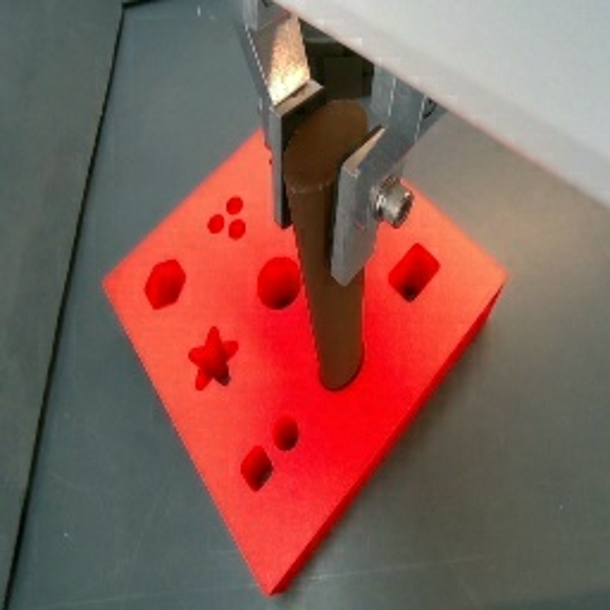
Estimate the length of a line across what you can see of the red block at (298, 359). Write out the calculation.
Physical span ≈ 23.8 cm
Opposite edges: (143, 242), (398, 434)
Span in pixels = √((398 − 143)² + (434 − 242)²) = 319 px
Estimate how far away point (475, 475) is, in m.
0.266
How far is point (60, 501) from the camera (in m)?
0.302
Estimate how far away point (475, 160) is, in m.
0.364
